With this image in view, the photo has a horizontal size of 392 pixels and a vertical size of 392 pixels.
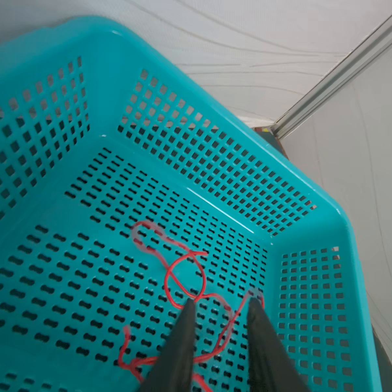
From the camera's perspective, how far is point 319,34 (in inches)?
11.51

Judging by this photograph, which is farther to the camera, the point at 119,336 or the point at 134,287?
the point at 134,287

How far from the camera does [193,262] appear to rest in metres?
0.26

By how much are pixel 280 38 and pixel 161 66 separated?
0.18 meters

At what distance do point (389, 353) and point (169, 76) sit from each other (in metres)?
0.60

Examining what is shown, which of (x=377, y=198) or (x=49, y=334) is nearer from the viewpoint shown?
(x=49, y=334)

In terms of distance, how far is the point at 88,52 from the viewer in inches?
7.28

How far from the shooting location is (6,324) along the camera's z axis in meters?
0.17

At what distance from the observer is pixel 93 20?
179 mm

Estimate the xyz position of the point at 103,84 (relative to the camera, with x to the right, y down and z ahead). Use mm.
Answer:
(-86, -99, 217)

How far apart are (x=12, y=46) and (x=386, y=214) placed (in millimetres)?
532

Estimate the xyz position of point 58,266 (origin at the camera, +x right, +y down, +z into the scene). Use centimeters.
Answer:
(-11.4, 5.6, 20.2)

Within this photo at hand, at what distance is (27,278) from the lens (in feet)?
0.61

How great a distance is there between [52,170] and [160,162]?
107 millimetres

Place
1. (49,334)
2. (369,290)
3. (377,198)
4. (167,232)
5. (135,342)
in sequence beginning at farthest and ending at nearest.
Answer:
(369,290), (377,198), (167,232), (135,342), (49,334)

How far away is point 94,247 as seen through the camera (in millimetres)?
216

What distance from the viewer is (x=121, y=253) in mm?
225
